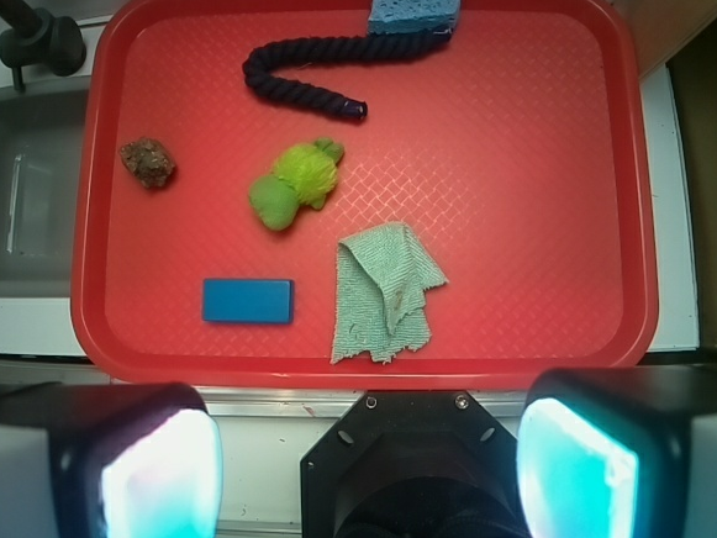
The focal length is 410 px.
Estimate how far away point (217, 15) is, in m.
0.32
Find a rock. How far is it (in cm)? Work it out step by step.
Location: (146, 161)
Opposite edges: (129, 142), (168, 181)
Size in pixels = √((168 − 129)² + (181 − 142)²) = 55 px
True size ≈ 3.7 cm
Depth = focal length × true size / size in pixels = 410 × 3.7 / 55 = 27.6 cm
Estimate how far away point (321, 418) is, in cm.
28.5
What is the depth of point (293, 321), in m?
0.29
